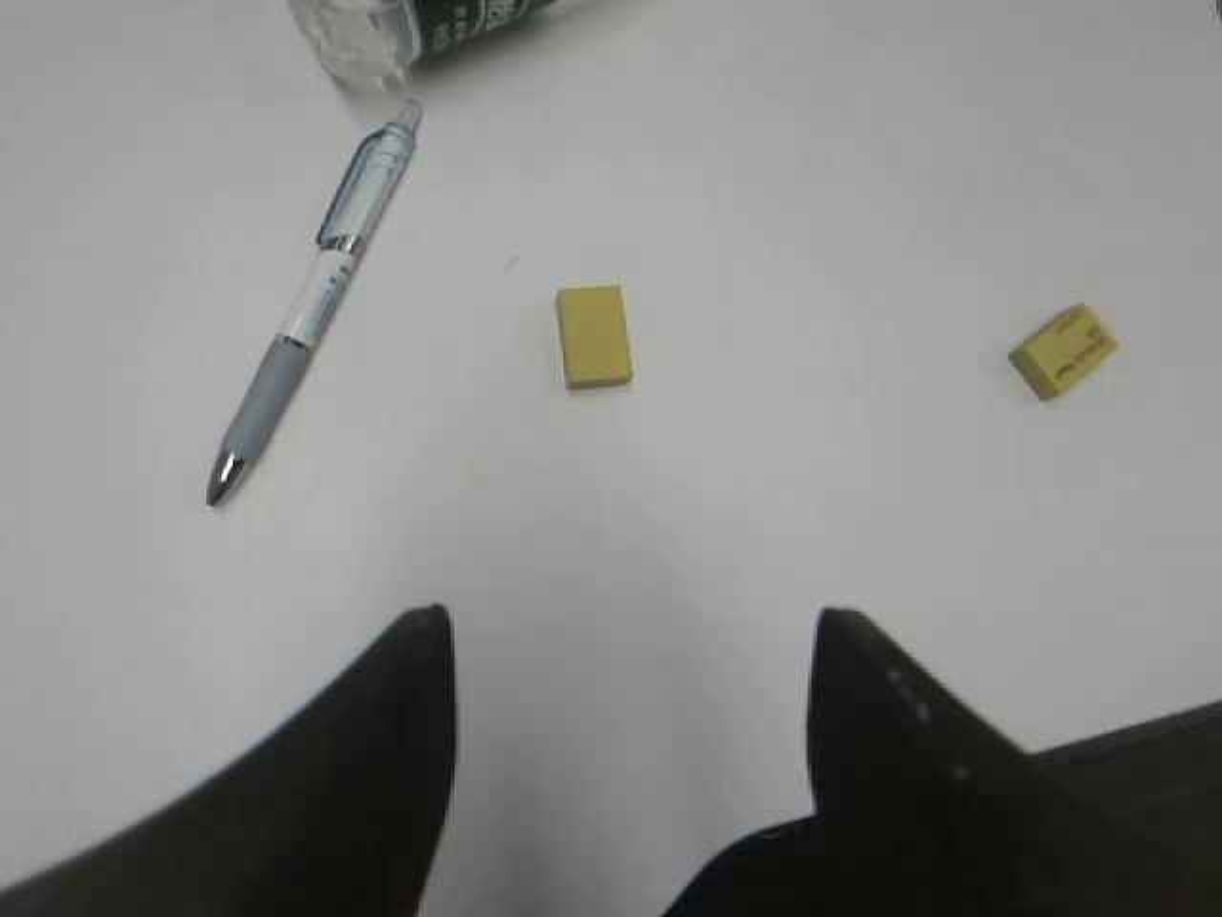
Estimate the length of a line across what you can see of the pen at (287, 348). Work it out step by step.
True size ≈ 14.9 cm
Edge pixels: (210, 506), (409, 101)
Size in the image = √((409 − 210)² + (506 − 101)²) = 451 px
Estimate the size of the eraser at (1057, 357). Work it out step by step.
True size ≈ 3.4 cm
Edge pixels: (1027, 382), (1102, 322)
Size in the image = √((1102 − 1027)² + (382 − 322)²) = 96 px
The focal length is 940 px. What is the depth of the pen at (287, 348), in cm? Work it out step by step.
Depth = focal length × true size ÷ size in the image = 940 × 14.9 ÷ 451 = 31.1 cm
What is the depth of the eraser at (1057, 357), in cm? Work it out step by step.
Depth = focal length × true size ÷ size in the image = 940 × 3.4 ÷ 96 = 33.3 cm
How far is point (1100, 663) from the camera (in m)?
0.323
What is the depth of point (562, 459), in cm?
30.6
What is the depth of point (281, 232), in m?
0.306
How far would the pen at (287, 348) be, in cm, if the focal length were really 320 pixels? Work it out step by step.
Depth = focal length × true size ÷ size in the image = 320 × 14.9 ÷ 451 = 10.6 cm
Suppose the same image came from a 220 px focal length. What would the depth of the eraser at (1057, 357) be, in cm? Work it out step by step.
Depth = focal length × true size ÷ size in the image = 220 × 3.4 ÷ 96 = 7.8 cm
